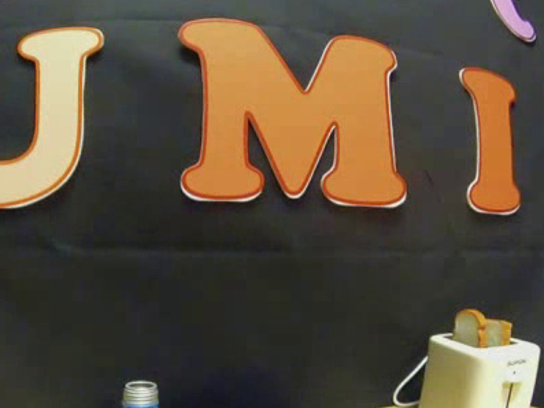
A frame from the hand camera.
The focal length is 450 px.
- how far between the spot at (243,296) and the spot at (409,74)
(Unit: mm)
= 438
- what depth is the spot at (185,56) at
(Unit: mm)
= 500
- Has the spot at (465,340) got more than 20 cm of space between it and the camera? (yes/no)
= yes
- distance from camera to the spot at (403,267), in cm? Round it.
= 62
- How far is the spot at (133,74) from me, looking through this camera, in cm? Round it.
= 47
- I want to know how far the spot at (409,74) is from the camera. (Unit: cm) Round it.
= 62
